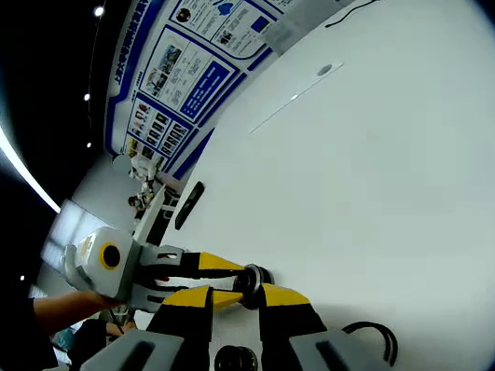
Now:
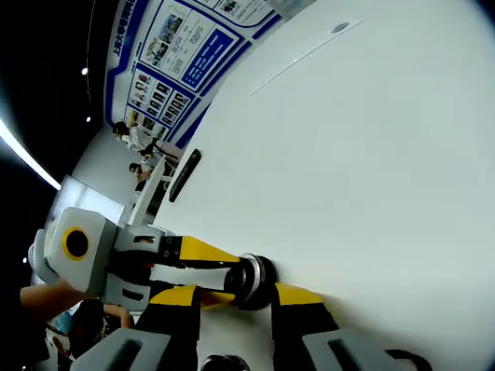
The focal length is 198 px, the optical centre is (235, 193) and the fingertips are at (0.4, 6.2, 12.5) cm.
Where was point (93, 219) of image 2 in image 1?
[124, 237]
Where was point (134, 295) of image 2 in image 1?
[158, 299]
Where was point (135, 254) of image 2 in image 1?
[159, 268]
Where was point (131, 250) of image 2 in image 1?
[156, 264]
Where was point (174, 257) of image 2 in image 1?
[194, 268]
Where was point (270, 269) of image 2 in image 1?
[267, 276]
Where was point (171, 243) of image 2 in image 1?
[191, 258]
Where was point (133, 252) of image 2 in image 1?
[157, 265]
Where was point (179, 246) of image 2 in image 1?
[198, 259]
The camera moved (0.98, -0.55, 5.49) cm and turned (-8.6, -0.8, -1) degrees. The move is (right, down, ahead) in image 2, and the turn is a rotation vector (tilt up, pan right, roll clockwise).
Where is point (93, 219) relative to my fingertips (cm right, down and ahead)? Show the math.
Match in image 1: (124, 237)
Lens distortion: too large to triangulate
Estimated depth ≈ 13.7 cm
Right of the camera ≈ -12.3 cm
Down from the camera ≈ 2.2 cm
Offset = (right, down, depth) - fingertips = (-12.3, 2.2, 13.7) - (0.4, 6.2, 12.5) = (-12.7, -4.0, 1.2) cm
Between the fingers? no
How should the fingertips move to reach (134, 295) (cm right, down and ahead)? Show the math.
Match in image 1: (158, 299)
Lens distortion: too large to triangulate
Estimated depth ≈ 13.3 cm
Right of the camera ≈ -8.4 cm
Down from the camera ≈ 8.5 cm
Offset = (right, down, depth) - fingertips = (-8.4, 8.5, 13.3) - (0.4, 6.2, 12.5) = (-8.8, 2.3, 0.8) cm
Between the fingers? no
